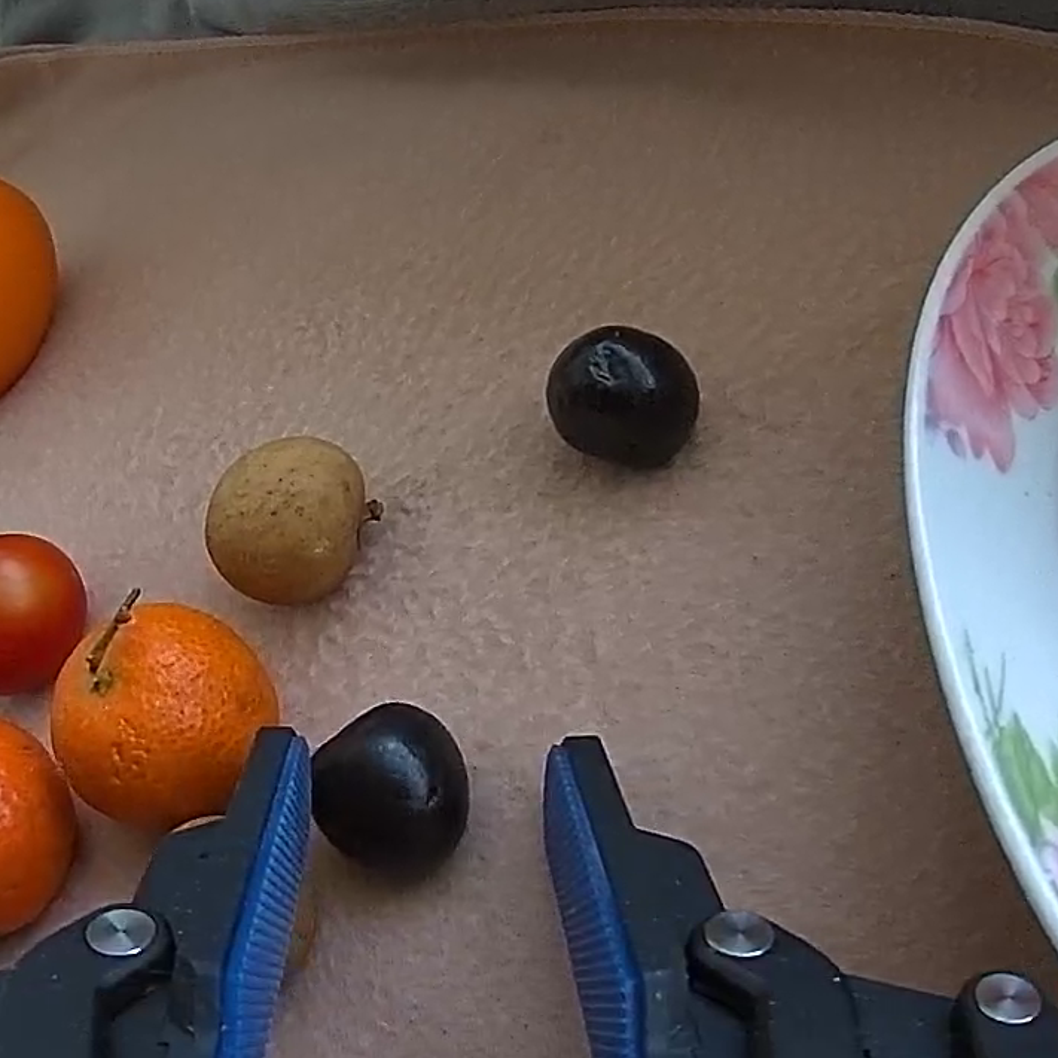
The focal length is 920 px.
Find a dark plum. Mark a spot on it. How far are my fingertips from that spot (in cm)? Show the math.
Where the fingertips would meet: at (424, 781), depth ~ 12.9 cm
Dark plum: at (390, 783), depth ~ 12.1 cm
Forward = object depth - fingertip depth = 12.1 - 12.9 = -0.8 cm
Right of the fingertips ~ -0.5 cm
Down from the fingertips ~ -0.2 cm
Total distance = sqrt(forward**2 + right**2 + down**2) = sqrt((-0.8)**2 + (-0.5)**2 + (-0.2)**2) = 1.0 cm
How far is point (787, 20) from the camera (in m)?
0.185
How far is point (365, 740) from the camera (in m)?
0.125
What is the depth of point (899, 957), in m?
0.097
